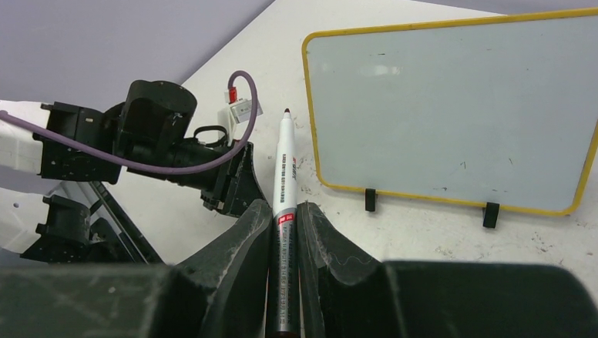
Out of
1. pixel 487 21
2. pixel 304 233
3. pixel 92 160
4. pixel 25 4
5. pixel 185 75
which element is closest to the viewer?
pixel 304 233

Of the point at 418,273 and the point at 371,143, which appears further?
the point at 371,143

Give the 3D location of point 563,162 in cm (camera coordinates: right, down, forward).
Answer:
(27.1, -0.6, 34.5)

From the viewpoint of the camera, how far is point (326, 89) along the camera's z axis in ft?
1.344

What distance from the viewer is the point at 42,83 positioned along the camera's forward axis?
0.611 m

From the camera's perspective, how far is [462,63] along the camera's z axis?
336mm

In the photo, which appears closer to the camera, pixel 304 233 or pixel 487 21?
pixel 304 233

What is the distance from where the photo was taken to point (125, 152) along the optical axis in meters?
0.355

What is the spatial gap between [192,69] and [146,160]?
0.512 meters

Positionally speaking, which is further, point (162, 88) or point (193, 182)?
point (193, 182)

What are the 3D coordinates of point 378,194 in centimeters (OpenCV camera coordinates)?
(10.8, 3.4, 45.6)

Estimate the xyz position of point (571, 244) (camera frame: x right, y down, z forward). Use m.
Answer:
(0.299, 0.083, 0.371)

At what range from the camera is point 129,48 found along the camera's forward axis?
0.691 m

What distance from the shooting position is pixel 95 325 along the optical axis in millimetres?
28

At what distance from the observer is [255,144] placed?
606 millimetres

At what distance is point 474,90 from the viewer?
1.131 ft

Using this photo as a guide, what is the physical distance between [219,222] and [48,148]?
0.864ft

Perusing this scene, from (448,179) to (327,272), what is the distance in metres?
0.377

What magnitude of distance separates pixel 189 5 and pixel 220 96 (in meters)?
0.228

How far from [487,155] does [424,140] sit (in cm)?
6.7

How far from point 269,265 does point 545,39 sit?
0.334 meters

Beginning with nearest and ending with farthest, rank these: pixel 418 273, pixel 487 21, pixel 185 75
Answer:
pixel 418 273, pixel 487 21, pixel 185 75

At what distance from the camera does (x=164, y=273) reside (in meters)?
0.032
